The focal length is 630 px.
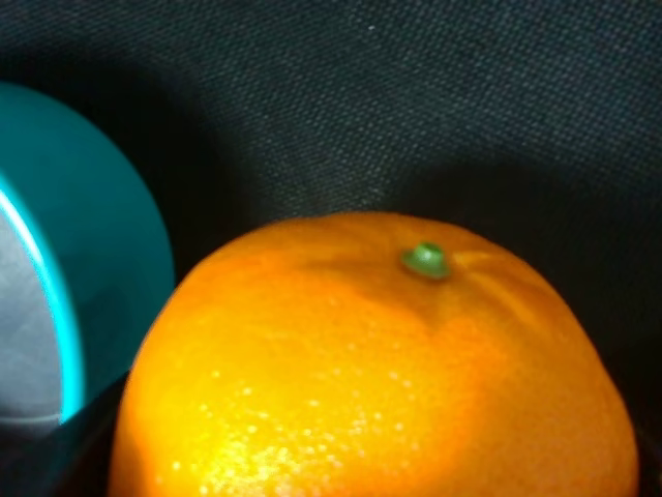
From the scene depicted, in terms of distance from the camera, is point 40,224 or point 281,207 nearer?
point 40,224

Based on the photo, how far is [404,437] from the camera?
0.069 m

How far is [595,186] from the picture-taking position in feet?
0.507

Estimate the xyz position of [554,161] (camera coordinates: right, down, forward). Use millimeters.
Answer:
(53, -22, 154)

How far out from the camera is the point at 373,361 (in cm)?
7.2

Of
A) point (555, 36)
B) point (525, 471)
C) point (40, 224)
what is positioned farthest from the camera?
point (555, 36)

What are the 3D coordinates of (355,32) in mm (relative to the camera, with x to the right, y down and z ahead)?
(4, -54, 154)

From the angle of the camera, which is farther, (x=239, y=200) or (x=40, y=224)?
(x=239, y=200)

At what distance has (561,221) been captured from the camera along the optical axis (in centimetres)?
15.7

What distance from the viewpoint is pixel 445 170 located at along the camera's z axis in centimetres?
15.8

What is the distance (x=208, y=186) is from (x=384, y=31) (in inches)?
2.36

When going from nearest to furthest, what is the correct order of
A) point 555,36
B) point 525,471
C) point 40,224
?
1. point 525,471
2. point 40,224
3. point 555,36

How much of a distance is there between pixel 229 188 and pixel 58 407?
8.4 centimetres

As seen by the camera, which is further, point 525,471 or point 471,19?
point 471,19

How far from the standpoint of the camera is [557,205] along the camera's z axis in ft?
0.513

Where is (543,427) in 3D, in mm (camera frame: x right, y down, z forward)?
(24, 20, 73)

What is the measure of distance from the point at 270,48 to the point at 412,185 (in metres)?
0.049

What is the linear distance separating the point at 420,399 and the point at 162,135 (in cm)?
12.0

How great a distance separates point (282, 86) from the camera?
159 millimetres

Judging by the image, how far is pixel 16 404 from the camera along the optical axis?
188 mm

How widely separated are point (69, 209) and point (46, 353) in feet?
0.241

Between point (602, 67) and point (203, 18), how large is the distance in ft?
0.319

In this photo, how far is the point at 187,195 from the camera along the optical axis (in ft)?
0.553
